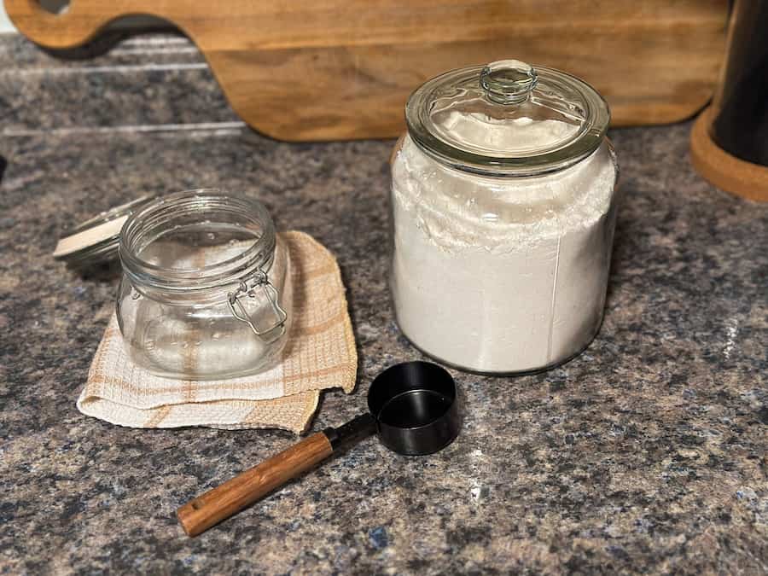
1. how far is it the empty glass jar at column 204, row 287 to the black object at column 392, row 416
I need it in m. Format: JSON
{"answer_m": 0.165}
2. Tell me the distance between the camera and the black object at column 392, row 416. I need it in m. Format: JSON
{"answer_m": 0.941}
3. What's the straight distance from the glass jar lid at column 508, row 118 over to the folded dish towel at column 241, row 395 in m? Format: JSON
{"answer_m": 0.277}
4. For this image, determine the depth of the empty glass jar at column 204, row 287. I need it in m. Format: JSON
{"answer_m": 0.919}
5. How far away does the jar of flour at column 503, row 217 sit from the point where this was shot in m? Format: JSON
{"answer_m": 0.885}
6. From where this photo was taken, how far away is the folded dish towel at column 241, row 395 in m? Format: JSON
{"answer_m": 0.941}
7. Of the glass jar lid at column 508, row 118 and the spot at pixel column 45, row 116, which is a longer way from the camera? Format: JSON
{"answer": "spot at pixel column 45, row 116"}
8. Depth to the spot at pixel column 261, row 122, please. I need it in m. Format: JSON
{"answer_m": 1.236}
